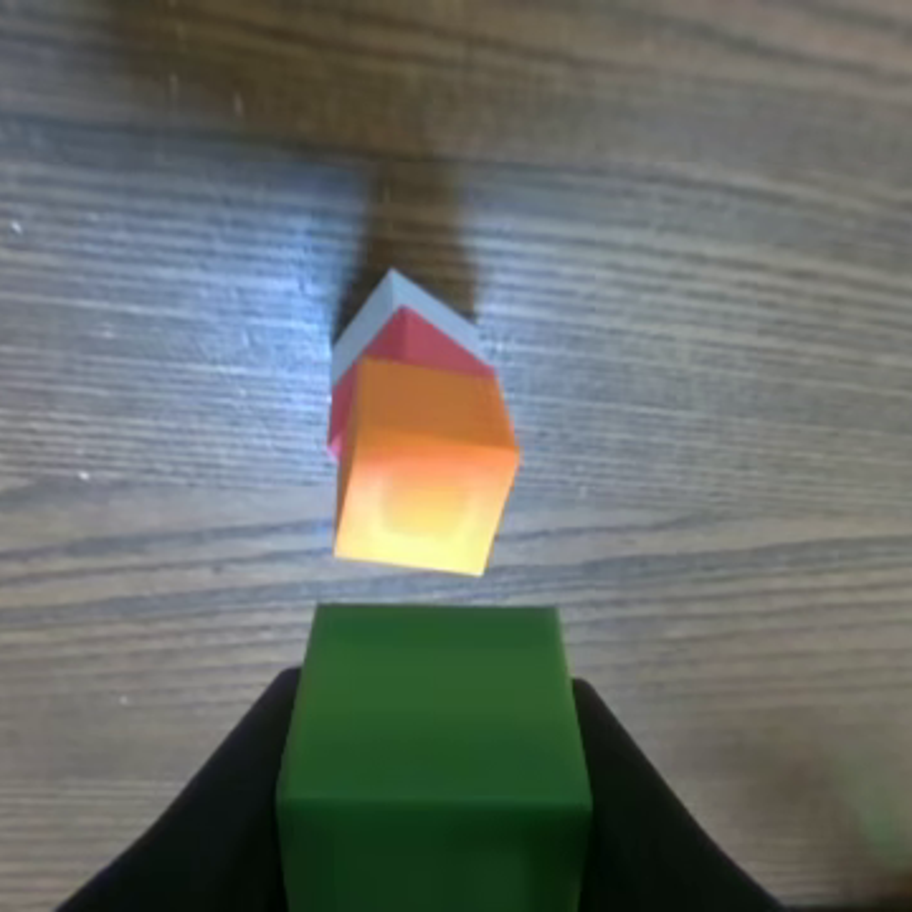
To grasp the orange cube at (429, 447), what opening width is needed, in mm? 28mm.
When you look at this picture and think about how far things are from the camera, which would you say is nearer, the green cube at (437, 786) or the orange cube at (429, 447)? The green cube.
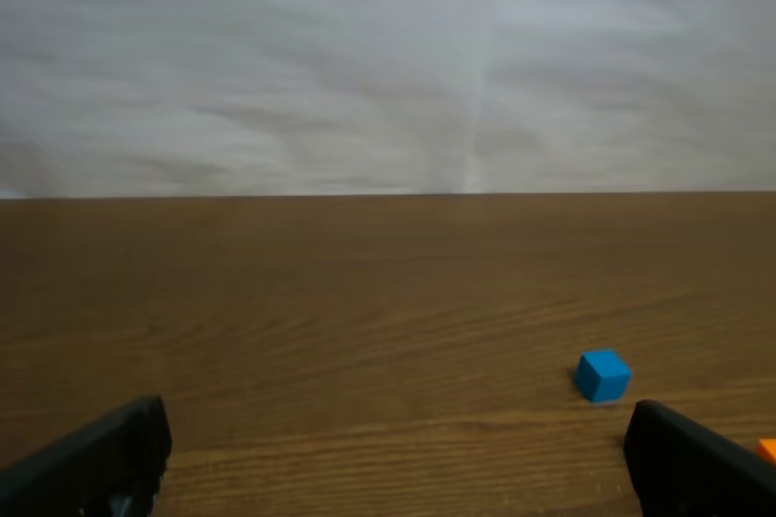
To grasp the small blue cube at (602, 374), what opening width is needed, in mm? 39mm.
